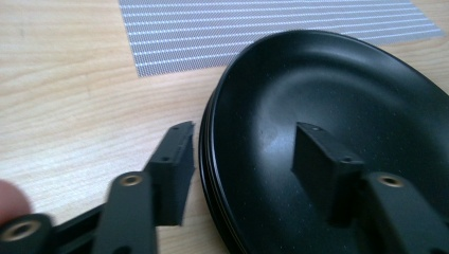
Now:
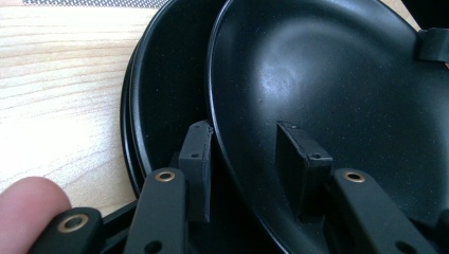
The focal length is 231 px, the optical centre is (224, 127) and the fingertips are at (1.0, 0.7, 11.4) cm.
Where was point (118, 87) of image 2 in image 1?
[195, 129]
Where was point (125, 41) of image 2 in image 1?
[199, 94]
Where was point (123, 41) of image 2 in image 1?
[197, 95]
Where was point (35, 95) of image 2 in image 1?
[144, 138]
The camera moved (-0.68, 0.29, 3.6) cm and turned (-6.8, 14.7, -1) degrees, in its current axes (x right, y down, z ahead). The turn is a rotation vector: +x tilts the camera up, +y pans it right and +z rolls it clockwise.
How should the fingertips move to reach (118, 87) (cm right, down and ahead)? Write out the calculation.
In image 1: (195, 129)
Lens distortion: small
Corrected for the turn = (195, 129) rotated by (6.8, -14.7, 1) degrees = (131, 99)
Disparity in x = 131 − 118 = 13 px
Pixels from centre = 131 − 224 = -93 px
Depth = (focal length × move right − pixels from centre × move ahead) / disparity = (231 × (-0.68) − (-93) × 3.6) / 13 = (-157.08 − (-334.8)) / 13 = 177.72 / 13 = 13.7 cm
Right of the camera = (x − centre x) × depth / focal length = (118 − 224) × 13.7 / 231 = -6.3 cm
Down from the camera = (y − centre y) × depth / focal length = (87 − 127) × 13.7 / 231 = -2.4 cm
Offset = (right, down, depth) − fingertips = (-6.3, -2.4, 13.7) − (1.0, 0.7, 11.4) = (-7.3, -3.1, 2.3) cm
Would closing now pinch that exact spot? no
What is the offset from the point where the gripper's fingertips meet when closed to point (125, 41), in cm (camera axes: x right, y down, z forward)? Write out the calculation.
In image 1: (199, 94)
Lens distortion: small
Corrected for the turn = (199, 94) rotated by (6.8, -14.7, 1) degrees = (135, 61)
Disparity in y = 61 − 41 = 20 px
Pixels from centre = 61 − 127 = -66 px
Depth = (focal length × move down − pixels from centre × move ahead) / disparity = (231 × 0.29 − (-66) × 3.6) / 20 = (66.99 − (-237.6)) / 20 = 304.59 / 20 = 15.2 cm
Right of the camera = (x − centre x) × depth / focal length = (125 − 224) × 15.2 / 231 = -6.5 cm
Down from the camera = (y − centre y) × depth / focal length = (41 − 127) × 15.2 / 231 = -5.7 cm
Offset = (right, down, depth) − fingertips = (-6.5, -5.7, 15.2) − (1.0, 0.7, 11.4) = (-7.5, -6.4, 3.8) cm
Would closing now pinch that exact spot? no
